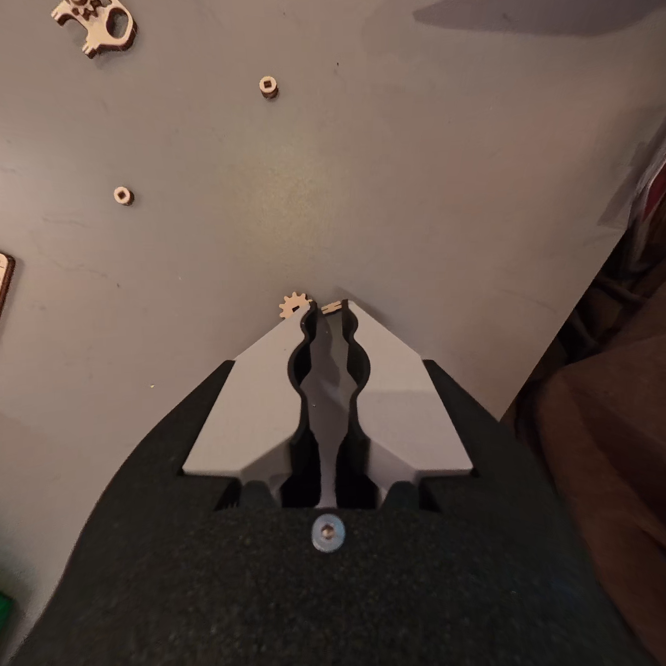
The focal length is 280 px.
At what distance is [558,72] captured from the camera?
0.474 feet

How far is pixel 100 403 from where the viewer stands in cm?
16.7

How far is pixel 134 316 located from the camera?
0.535 ft

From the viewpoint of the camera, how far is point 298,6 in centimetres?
14.9

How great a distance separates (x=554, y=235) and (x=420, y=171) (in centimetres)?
7.7

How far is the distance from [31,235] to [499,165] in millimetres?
261

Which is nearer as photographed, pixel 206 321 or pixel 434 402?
pixel 434 402

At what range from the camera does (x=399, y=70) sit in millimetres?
148

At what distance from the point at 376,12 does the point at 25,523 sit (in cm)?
35.3

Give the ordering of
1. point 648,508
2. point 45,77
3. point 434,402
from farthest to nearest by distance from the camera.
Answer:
point 45,77 → point 648,508 → point 434,402

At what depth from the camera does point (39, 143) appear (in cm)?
15.9

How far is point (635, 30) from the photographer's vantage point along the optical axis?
0.142m

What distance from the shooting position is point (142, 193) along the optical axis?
0.158 m

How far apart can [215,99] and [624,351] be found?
0.254m

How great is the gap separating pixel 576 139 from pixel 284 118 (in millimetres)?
151

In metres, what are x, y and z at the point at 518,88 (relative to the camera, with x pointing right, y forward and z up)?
(0.094, 0.146, 0.124)

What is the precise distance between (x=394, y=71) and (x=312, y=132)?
0.169 ft

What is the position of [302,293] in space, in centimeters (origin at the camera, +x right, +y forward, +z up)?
(-1.7, 15.8, 2.2)

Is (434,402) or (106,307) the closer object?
(434,402)

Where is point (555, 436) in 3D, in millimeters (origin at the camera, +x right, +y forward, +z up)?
(127, 162, -59)

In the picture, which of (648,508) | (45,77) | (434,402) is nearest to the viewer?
(434,402)

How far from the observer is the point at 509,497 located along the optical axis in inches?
2.30

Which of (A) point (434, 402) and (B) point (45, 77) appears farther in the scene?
(B) point (45, 77)
